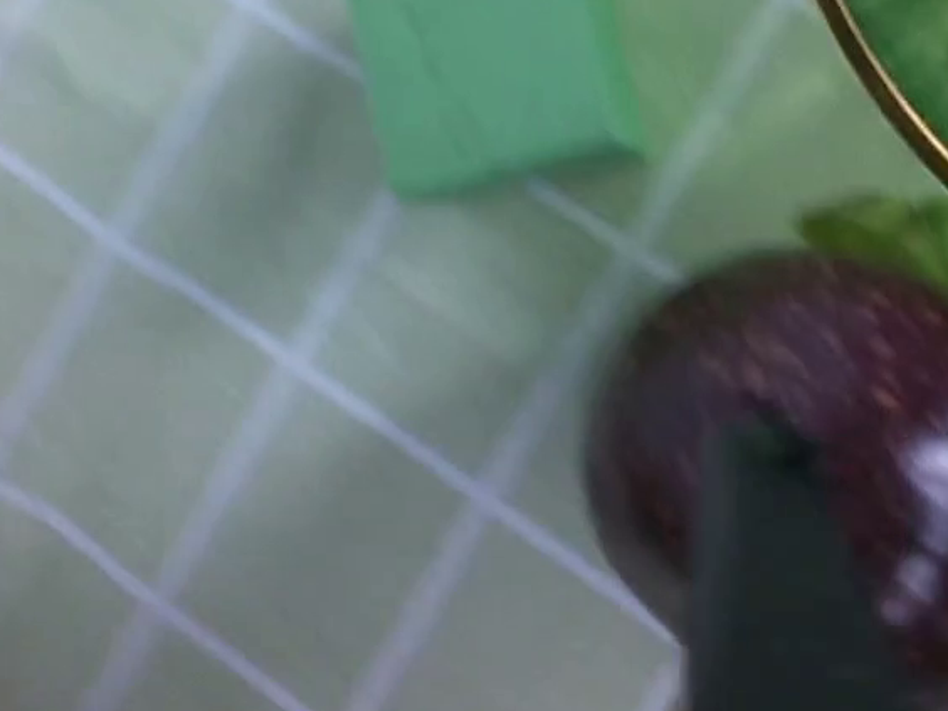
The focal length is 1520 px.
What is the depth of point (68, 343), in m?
0.279
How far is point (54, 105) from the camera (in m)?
0.286
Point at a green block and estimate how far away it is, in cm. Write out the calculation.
Pixel: (496, 51)
Edges: (365, 85), (617, 27)
Apparent size = √((617 − 365)² + (85 − 27)²) = 259 px
True size ≈ 3.9 cm
Distance from the camera = focal length × true size / apparent size = 1520 × 3.9 / 259 = 22.9 cm
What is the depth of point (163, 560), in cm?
26.9
